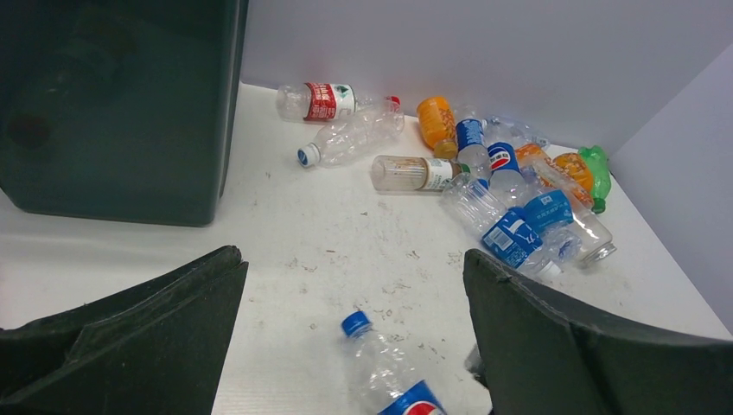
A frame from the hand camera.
In this picture, how far from the camera is the spot at pixel 626,201? Around 82.6 centimetres
In this picture, how far from the camera is the spot at pixel 70,186? Around 38.5 centimetres
In this picture, how far from the camera is the spot at pixel 149,307? Around 8.5 centimetres
In this picture, how far from the camera is the spot at pixel 168,371? Around 9.3 centimetres
In this picture, how far from the camera is the spot at pixel 273,75? Around 67.7 centimetres
